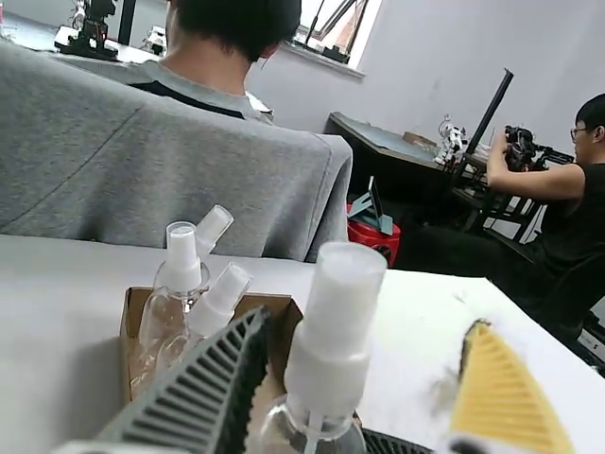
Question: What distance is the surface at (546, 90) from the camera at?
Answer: About 2.87 m.

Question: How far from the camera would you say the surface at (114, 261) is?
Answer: About 0.47 m.

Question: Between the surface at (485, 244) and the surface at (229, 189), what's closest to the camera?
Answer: The surface at (229, 189).

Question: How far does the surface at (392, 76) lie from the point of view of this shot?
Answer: About 2.50 m.

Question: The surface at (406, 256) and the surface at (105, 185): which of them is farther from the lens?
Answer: The surface at (406, 256).

